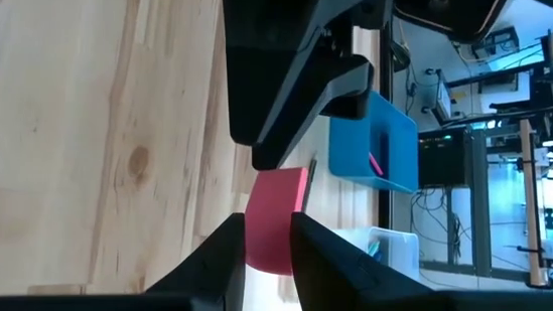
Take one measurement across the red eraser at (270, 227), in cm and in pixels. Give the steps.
True size ~ 3.5 cm
Edge pixels: (263, 270), (280, 169)
Size in pixels = sqrt((280 - 263)**2 + (270 - 169)**2) = 102 px
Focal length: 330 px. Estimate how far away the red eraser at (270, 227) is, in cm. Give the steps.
Depth = focal length * true size / size in pixels = 330 * 3.5 / 102 = 11.3 cm
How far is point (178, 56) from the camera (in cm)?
32.0
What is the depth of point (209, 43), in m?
0.35
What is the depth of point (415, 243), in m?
0.56
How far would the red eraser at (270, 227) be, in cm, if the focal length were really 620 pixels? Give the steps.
Depth = focal length * true size / size in pixels = 620 * 3.5 / 102 = 21.3 cm
